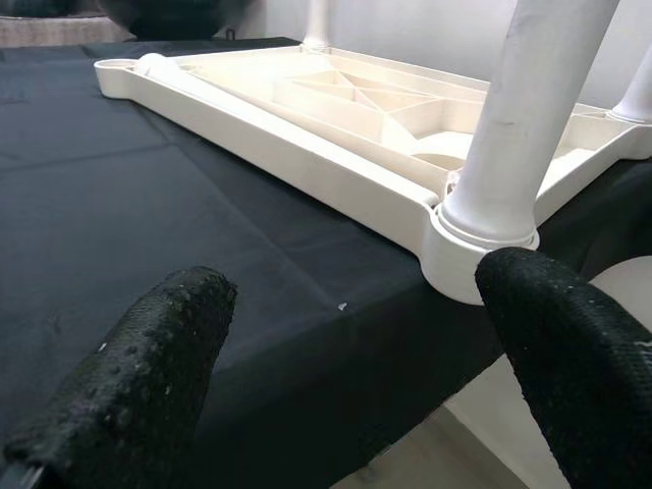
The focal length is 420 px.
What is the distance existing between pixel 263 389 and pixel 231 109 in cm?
27.6

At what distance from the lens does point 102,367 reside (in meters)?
0.059

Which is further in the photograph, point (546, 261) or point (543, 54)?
point (543, 54)

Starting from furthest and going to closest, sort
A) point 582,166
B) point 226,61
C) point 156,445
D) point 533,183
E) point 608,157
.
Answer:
point 226,61, point 608,157, point 582,166, point 533,183, point 156,445

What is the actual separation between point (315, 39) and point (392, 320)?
2.031 ft

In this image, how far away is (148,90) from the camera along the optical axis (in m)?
0.462

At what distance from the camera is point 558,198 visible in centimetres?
29.8

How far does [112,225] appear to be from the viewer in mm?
260

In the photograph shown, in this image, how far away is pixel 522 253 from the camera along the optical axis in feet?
0.305

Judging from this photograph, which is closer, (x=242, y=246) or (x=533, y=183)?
(x=533, y=183)

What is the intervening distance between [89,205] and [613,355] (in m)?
0.304

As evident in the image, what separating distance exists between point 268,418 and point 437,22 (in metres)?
0.662

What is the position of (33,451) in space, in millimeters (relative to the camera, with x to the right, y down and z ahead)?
(-35, 25, 48)

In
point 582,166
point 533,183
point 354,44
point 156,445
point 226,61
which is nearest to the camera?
point 156,445

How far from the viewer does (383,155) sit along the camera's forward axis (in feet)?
1.044

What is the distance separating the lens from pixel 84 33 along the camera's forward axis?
107.9cm

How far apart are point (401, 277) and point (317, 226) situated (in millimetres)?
73

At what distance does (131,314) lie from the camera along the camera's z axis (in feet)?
0.234

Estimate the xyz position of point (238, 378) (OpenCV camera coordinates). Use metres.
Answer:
(-0.038, 0.059, 0.168)

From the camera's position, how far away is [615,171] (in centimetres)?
37.9

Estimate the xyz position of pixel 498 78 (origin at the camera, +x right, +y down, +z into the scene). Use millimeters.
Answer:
(79, -74, 196)

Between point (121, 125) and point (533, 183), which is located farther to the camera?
point (121, 125)

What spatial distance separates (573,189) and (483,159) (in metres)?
0.153
